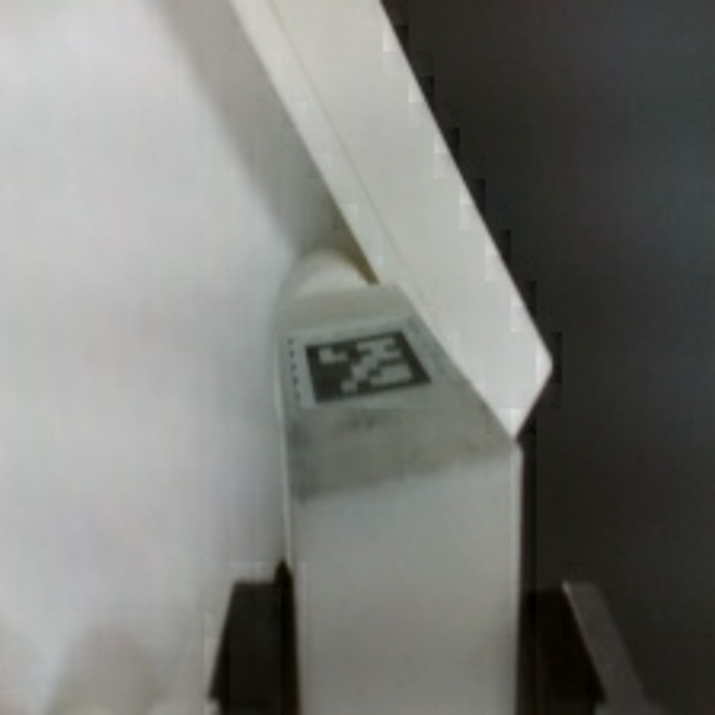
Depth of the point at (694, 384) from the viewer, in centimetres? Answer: Approx. 19.3 cm
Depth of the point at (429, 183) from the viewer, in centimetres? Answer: Approx. 13.7 cm
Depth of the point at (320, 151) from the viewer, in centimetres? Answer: Approx. 13.1 cm
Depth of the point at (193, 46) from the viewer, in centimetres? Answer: Approx. 14.6 cm
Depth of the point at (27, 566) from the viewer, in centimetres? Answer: Approx. 15.7 cm
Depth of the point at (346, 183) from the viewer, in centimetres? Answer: Approx. 13.3 cm
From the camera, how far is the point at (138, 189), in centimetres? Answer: Approx. 14.8 cm
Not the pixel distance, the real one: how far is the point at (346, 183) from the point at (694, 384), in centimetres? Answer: Approx. 14.8 cm
